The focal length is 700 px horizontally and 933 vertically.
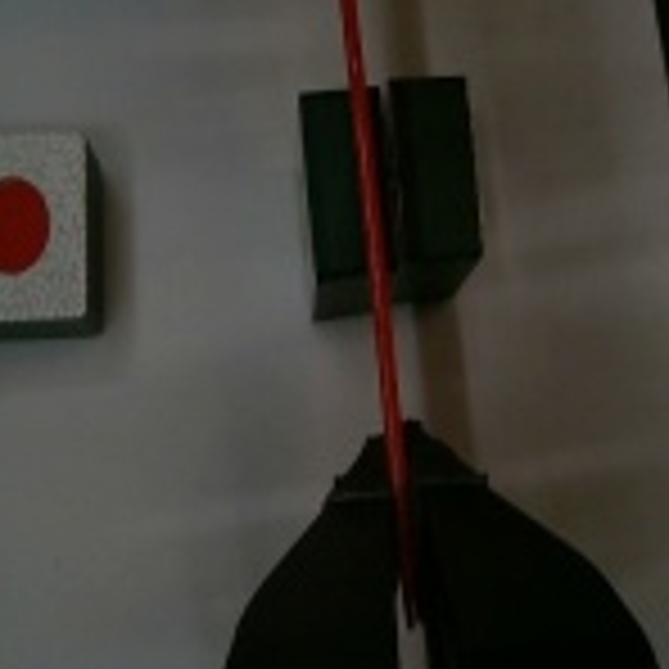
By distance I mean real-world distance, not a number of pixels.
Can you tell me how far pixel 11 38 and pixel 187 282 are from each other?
0.072 meters

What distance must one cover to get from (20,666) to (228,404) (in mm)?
73

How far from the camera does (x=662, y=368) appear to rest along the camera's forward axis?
0.194 m

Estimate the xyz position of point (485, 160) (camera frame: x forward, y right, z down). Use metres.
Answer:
(0.202, 0.044, -0.038)

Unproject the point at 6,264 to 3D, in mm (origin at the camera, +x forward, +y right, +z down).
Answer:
(167, -76, -12)

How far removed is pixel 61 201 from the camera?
169mm

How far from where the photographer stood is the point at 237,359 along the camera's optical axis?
0.628ft

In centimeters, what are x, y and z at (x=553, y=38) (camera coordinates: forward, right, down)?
(20.7, 6.6, -6.6)

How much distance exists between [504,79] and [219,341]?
101 millimetres

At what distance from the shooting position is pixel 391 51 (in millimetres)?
202

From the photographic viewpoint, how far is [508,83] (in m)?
0.205

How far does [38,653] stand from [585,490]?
0.150m

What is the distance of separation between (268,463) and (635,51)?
141 mm

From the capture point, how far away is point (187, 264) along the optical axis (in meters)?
0.194

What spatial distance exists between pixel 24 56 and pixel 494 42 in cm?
13.4

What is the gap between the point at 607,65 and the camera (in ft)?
0.675

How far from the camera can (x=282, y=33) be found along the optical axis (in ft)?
0.661

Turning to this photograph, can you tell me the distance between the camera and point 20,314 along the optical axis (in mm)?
166
